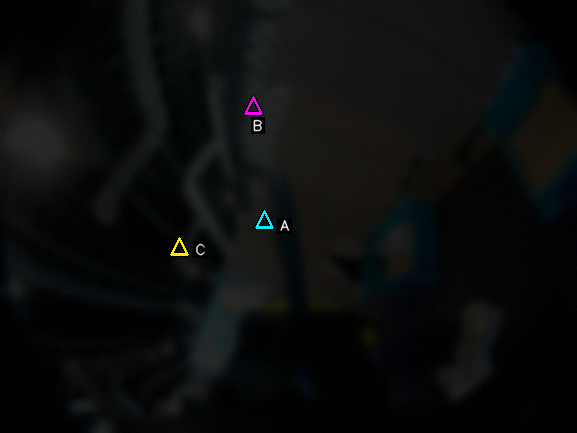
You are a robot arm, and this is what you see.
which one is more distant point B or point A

Point B.

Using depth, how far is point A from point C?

14.6 ft.

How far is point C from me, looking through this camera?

16.7 ft.

